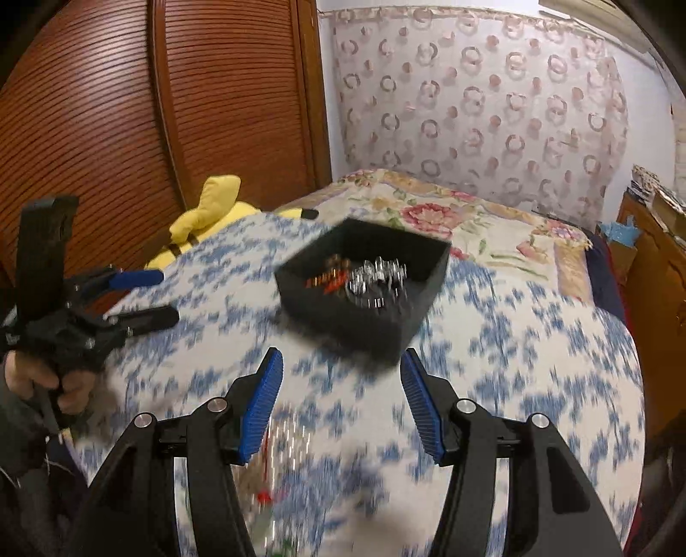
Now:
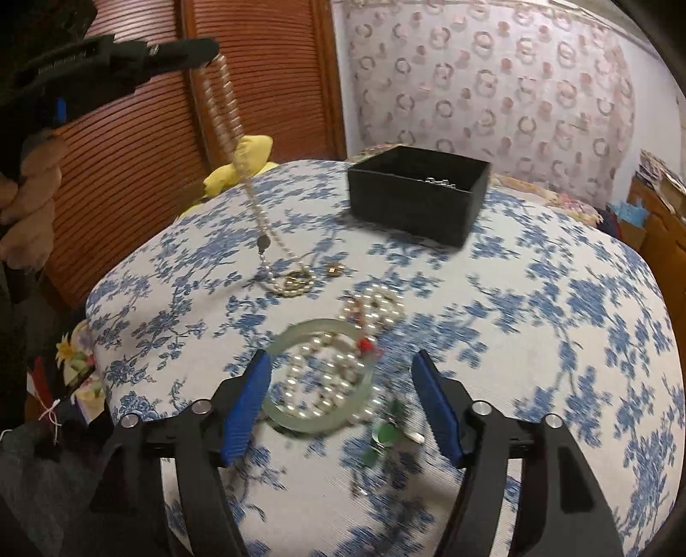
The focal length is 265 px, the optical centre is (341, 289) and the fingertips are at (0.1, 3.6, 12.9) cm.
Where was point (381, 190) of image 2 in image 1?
[307, 301]
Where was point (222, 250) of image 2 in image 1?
[165, 345]
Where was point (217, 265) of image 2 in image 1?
[160, 365]
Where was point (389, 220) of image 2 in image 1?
[320, 328]
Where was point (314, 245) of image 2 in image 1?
[243, 355]
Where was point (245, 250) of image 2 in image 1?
[184, 350]
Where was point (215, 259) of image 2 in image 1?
[159, 356]
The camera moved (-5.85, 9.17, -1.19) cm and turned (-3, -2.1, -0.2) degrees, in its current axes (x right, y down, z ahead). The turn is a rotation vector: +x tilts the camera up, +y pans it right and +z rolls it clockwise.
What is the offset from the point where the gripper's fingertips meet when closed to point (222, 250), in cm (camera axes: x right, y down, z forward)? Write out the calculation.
Same point in image 1: (165, 345)
Lens distortion: too large to triangulate
Depth ≈ 26.5 cm
Right of the camera ≈ -13.0 cm
Down from the camera ≈ -4.2 cm
Offset = (right, down, depth) - fingertips = (-13.0, -4.2, 26.5) - (0.1, 3.6, 12.9) = (-13.1, -7.8, 13.6) cm
Between the fingers? no
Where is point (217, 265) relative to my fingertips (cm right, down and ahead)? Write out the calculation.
Same point in image 1: (160, 365)
Lens distortion: too large to triangulate
Depth ≈ 24.6 cm
Right of the camera ≈ -12.6 cm
Down from the camera ≈ -2.4 cm
Offset = (right, down, depth) - fingertips = (-12.6, -2.4, 24.6) - (0.1, 3.6, 12.9) = (-12.7, -6.0, 11.7) cm
Between the fingers? no
